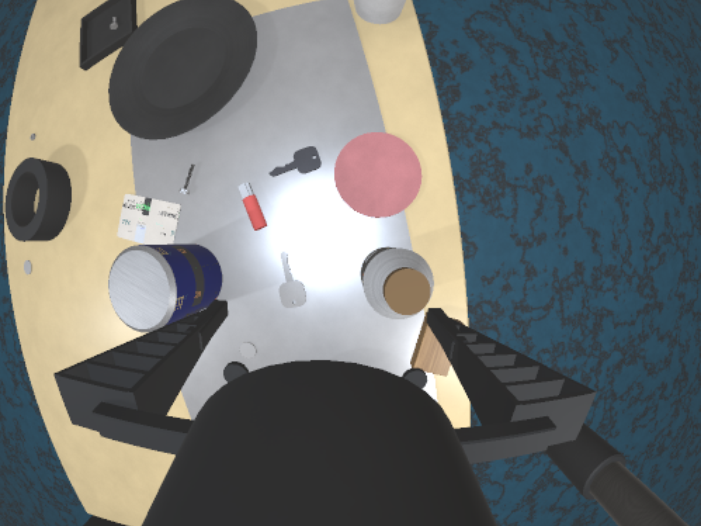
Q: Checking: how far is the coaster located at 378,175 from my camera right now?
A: I'd say 34 cm.
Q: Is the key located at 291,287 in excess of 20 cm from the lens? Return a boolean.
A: true
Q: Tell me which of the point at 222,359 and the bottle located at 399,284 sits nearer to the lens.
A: The bottle located at 399,284 is nearer.
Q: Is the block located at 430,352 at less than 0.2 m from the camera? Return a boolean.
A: false
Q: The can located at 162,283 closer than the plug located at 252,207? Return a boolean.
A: true
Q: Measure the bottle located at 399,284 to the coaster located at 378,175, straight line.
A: About 16 cm, straight-line.
